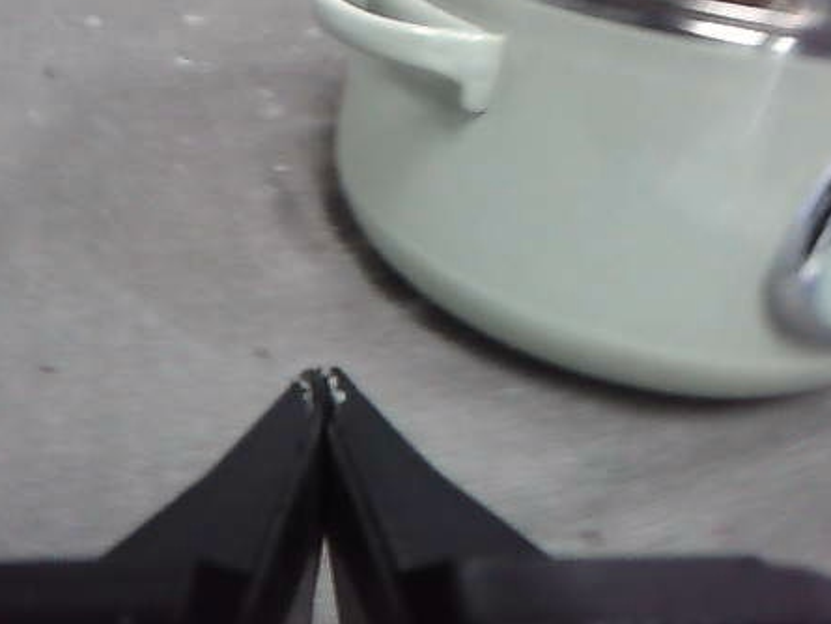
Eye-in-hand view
pre-approach TCP alignment for the steamer located at [607, 169] (cm; positive means right and down): (+8, +0)
the steamer located at [607, 169] z distance from camera (cm): 25
